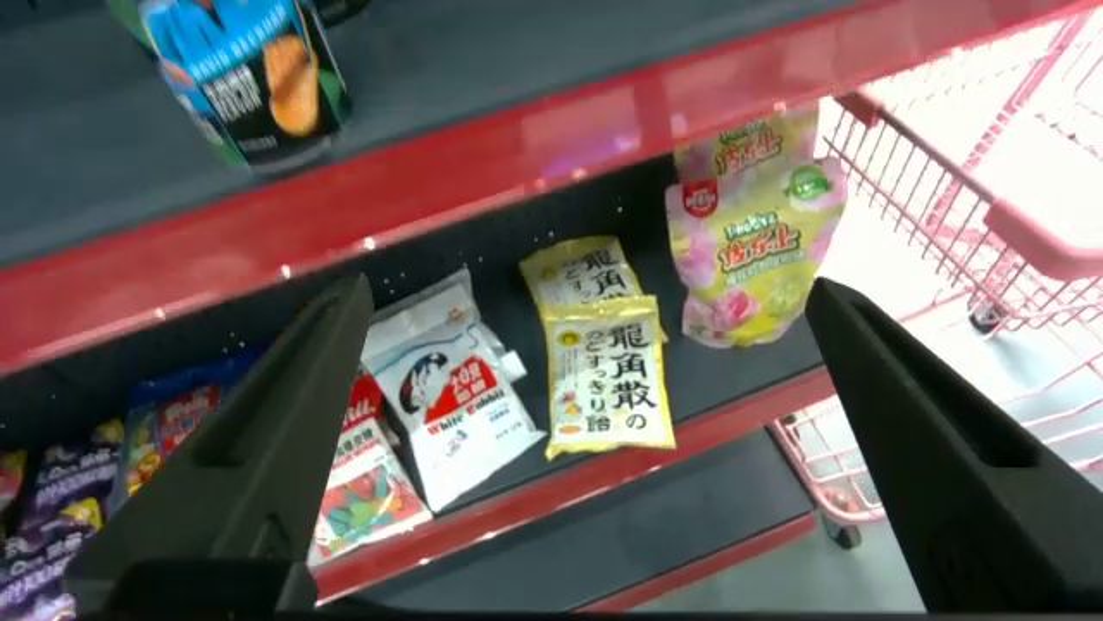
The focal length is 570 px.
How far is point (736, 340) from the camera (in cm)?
64.1
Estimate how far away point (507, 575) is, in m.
0.91
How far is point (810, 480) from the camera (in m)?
0.92
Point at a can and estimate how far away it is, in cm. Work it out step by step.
Pixel: (250, 75)
Edges: (177, 100), (325, 43)
Span in pixels = √((325 - 177)² + (100 - 43)²) = 159 px
Physical span ≈ 6.1 cm
Depth = focal length × physical span / span in pixels = 570 × 6.1 / 159 = 21.9 cm
